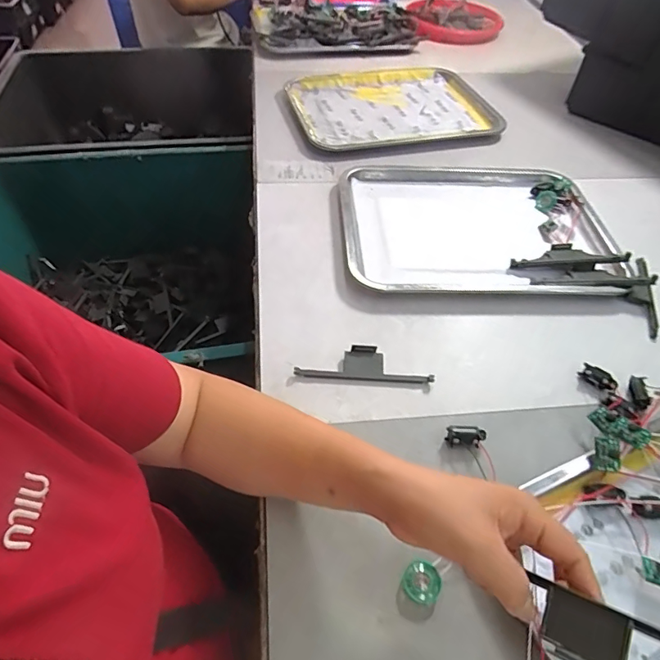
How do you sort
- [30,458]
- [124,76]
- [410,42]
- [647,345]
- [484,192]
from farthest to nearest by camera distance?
[124,76] → [410,42] → [484,192] → [647,345] → [30,458]

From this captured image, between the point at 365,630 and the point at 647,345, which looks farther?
the point at 647,345

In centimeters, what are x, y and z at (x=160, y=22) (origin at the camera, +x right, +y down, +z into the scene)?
(-43.0, -78.2, 116.0)

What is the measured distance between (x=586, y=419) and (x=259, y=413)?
12.38 inches

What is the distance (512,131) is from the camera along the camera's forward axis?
33.76 inches

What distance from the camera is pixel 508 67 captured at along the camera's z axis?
1067 millimetres

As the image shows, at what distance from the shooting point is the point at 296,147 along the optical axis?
749 mm

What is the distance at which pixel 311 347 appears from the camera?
1.560 feet

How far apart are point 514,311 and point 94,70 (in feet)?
4.08

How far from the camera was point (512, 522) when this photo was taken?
26.2 cm

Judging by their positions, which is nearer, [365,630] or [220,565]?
[365,630]

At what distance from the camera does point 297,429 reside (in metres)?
0.34

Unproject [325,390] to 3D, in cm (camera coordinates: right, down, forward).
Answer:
(-0.4, 5.9, 44.9)

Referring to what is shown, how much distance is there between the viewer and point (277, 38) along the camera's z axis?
982 millimetres

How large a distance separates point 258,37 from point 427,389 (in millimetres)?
912

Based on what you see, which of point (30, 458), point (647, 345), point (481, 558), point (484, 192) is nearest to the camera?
point (30, 458)

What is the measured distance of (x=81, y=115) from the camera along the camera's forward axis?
4.011ft

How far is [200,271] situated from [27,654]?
0.75 m

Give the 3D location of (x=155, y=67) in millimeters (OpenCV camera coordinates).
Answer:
(-452, -678, 1178)

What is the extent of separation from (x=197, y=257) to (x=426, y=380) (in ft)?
1.94

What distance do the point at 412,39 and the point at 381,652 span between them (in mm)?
1134

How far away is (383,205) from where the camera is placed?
65.6 cm

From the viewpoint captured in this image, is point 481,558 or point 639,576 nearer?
point 481,558
